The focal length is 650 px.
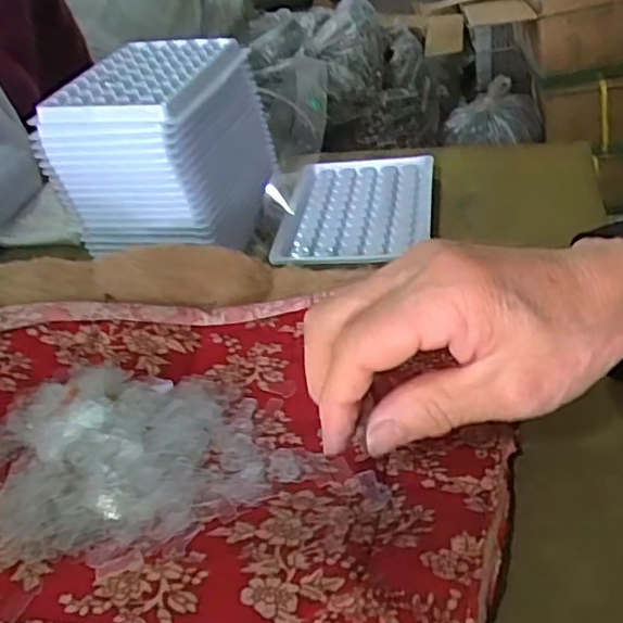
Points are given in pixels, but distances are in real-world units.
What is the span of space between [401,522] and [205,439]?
0.312ft

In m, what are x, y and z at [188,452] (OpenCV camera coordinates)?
(-0.054, 0.062, 0.286)

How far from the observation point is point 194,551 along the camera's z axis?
0.250 m

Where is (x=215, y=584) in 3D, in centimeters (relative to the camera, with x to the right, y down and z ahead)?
(-3.5, 9.9, 23.6)

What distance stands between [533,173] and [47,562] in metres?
0.397

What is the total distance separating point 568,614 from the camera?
21.9 cm

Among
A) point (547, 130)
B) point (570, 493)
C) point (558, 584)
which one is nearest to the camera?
point (558, 584)

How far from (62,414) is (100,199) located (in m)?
0.155

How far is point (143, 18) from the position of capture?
138.4 centimetres

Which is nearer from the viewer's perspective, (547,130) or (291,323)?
(291,323)

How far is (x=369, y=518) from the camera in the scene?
0.831ft

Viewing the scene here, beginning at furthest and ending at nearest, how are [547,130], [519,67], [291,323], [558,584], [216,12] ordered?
[519,67]
[547,130]
[216,12]
[291,323]
[558,584]

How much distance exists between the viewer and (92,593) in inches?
9.41

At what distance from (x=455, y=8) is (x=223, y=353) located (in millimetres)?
1789

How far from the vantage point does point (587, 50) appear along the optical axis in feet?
4.927

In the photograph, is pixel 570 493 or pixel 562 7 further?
pixel 562 7

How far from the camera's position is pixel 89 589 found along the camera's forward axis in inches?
9.47

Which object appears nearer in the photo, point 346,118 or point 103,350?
point 103,350

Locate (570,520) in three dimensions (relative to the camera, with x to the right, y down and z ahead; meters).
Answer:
(0.098, 0.079, 0.247)

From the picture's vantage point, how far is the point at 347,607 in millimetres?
218

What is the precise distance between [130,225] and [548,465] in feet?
0.930

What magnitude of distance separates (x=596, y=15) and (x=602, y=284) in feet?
4.871

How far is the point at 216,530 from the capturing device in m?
0.258
